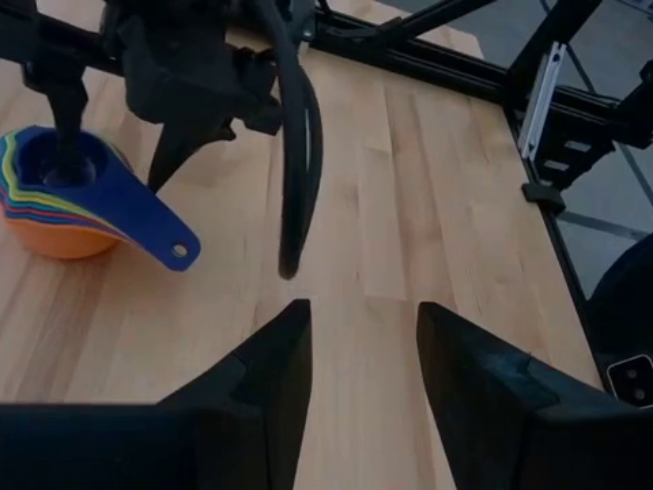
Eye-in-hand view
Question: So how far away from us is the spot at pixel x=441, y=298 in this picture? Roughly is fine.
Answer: 409 millimetres

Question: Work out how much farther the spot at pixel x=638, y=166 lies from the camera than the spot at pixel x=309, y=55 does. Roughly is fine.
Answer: 2011 millimetres

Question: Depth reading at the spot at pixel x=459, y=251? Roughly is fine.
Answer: 452 millimetres

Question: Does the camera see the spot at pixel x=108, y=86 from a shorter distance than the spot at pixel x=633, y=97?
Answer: Yep

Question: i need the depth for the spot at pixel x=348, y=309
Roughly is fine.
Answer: 372 millimetres

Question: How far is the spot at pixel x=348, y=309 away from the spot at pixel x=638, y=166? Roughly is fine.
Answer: 2917 millimetres

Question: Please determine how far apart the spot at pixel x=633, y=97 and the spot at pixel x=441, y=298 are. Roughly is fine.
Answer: 556 millimetres

